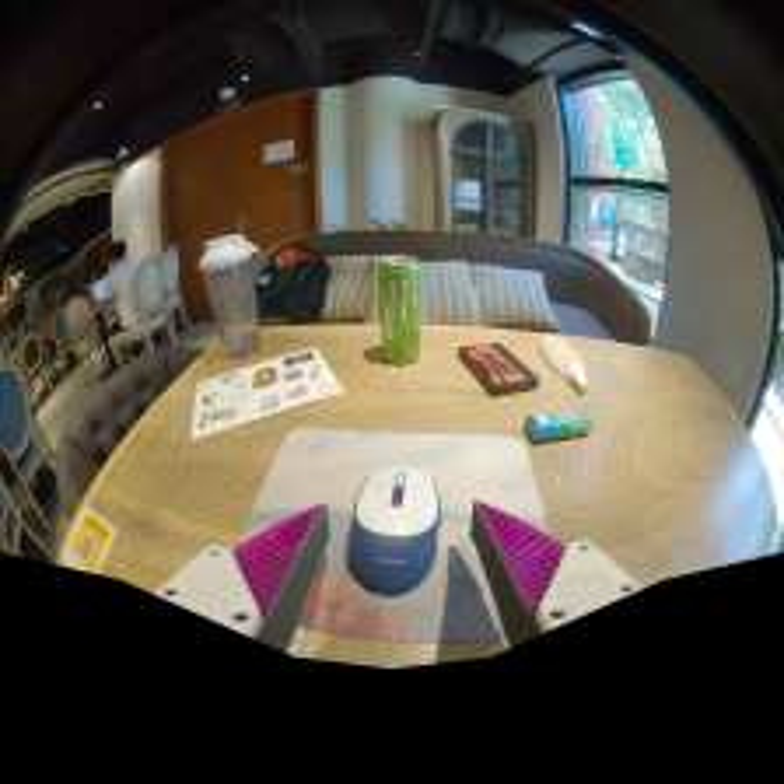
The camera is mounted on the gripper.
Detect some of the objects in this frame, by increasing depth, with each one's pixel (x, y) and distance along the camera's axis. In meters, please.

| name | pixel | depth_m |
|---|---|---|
| white and blue computer mouse | [393, 537] | 0.185 |
| mouse pad | [309, 467] | 0.293 |
| green beverage can | [400, 278] | 0.387 |
| clear plastic tumbler | [225, 264] | 0.399 |
| sticker sheet | [274, 386] | 0.418 |
| black and red cassette tape | [491, 365] | 0.423 |
| striped pillow | [509, 299] | 1.134 |
| striped pillow | [449, 299] | 1.154 |
| black backpack | [295, 292] | 1.198 |
| striped pillow | [348, 295] | 1.257 |
| white chair | [145, 285] | 1.775 |
| white chair | [169, 267] | 2.237 |

